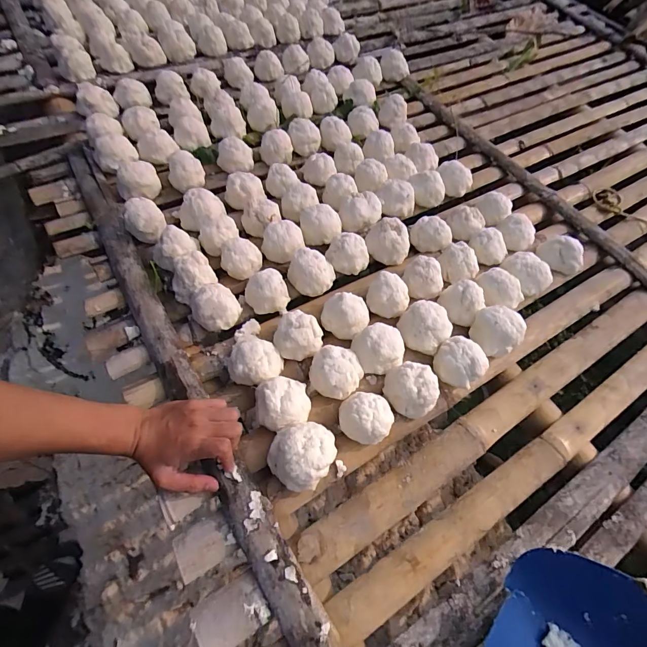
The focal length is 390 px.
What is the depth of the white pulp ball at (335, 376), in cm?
55.4
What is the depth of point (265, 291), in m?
0.59
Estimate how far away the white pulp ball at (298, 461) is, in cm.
48.6
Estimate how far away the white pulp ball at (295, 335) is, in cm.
57.7
